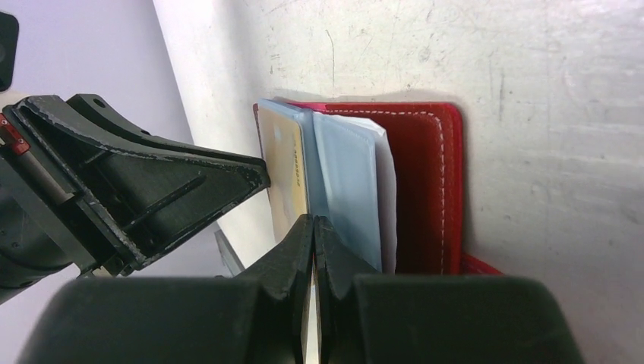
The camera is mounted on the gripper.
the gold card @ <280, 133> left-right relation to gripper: left
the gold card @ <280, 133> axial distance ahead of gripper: 4 cm
